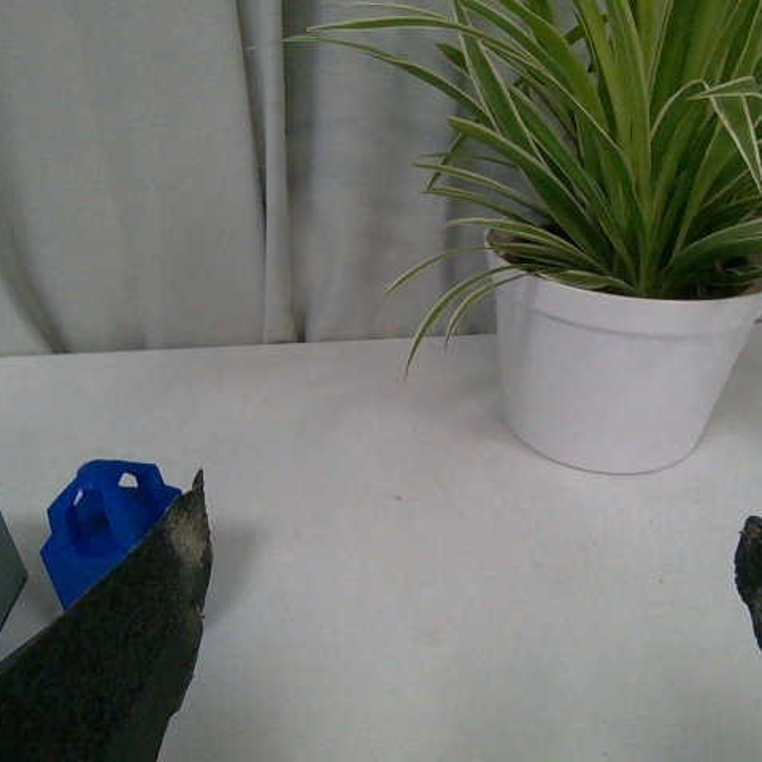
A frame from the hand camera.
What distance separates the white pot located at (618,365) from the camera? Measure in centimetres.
About 35.8cm.
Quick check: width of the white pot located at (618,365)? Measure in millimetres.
About 140mm.
